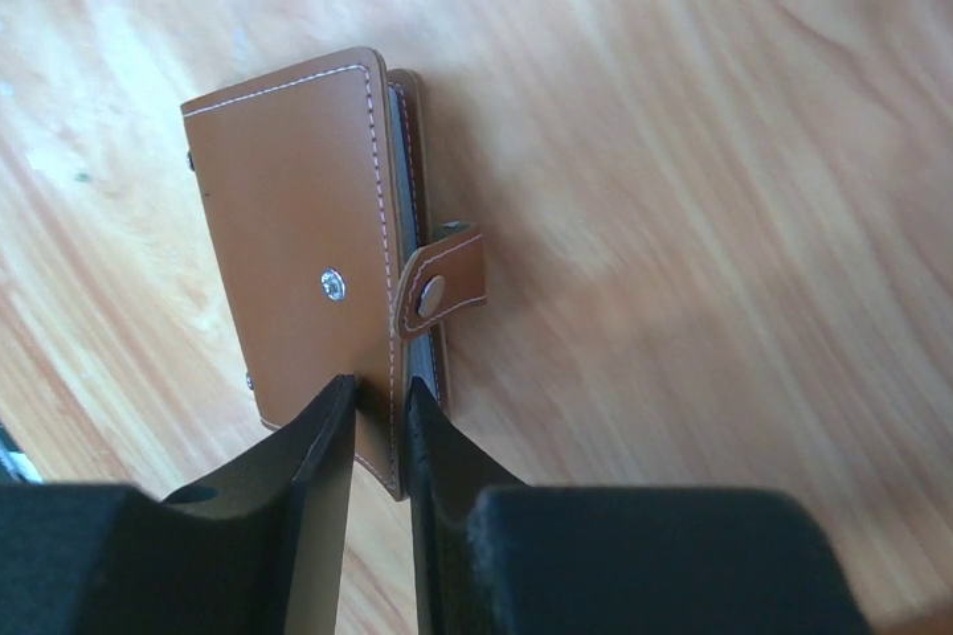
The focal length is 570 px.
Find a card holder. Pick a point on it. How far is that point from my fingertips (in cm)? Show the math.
Where the fingertips would meet: pixel (378, 389), depth ≈ 14.9 cm
Card holder: pixel (346, 287), depth ≈ 14.1 cm
Ahead = object depth - fingertip depth = 14.1 - 14.9 = -0.8 cm
Right of the fingertips ≈ -0.8 cm
Down from the fingertips ≈ -2.6 cm
Straight-line distance = √(ahead² + right² + down²) = √((-0.8)² + (-0.8)² + (-2.6)²) = 2.8 cm
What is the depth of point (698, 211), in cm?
13.1
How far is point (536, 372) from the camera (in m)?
0.16
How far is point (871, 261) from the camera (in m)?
0.12
